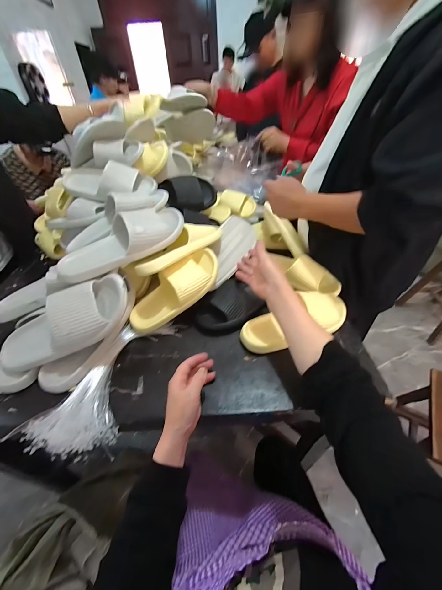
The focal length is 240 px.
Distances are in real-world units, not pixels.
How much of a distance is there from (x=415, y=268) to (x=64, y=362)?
0.884 metres

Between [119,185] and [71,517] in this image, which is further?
[71,517]

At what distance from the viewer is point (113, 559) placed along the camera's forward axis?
319 mm

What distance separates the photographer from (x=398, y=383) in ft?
4.894

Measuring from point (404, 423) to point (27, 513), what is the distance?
5.794 feet

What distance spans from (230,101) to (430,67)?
118.5cm

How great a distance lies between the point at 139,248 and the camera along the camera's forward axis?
0.501 meters

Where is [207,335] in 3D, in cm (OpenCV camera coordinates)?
(-3.1, 9.1, 54.7)

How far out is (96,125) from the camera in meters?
0.686

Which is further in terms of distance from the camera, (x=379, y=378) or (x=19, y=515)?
(x=19, y=515)

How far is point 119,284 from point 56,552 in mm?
974

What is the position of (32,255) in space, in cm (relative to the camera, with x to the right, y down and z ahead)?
(-73.9, -15.4, 93.9)

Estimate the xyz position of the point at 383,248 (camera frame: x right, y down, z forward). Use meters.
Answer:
(0.372, -0.106, 0.548)

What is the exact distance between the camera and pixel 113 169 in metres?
0.662

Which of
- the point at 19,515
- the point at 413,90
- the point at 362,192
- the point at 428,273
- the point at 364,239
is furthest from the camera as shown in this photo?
the point at 428,273

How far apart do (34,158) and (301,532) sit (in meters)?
2.345

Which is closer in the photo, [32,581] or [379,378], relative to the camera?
[379,378]

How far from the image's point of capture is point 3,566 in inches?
27.08

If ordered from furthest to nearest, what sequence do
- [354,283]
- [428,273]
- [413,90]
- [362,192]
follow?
[428,273], [354,283], [362,192], [413,90]

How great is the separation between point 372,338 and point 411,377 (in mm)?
484

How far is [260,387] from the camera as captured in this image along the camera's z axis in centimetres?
46.1

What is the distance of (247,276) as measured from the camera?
1.788 ft

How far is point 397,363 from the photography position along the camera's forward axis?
1532mm
